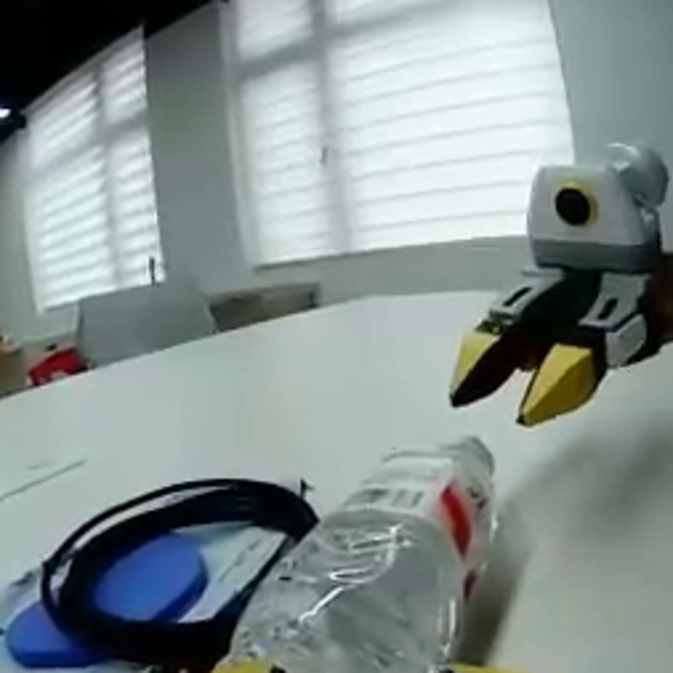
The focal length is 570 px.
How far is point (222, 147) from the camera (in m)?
2.639
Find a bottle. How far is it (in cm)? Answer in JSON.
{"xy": [360, 610], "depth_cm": 14.6}
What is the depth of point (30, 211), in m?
3.558
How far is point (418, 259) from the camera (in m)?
2.382
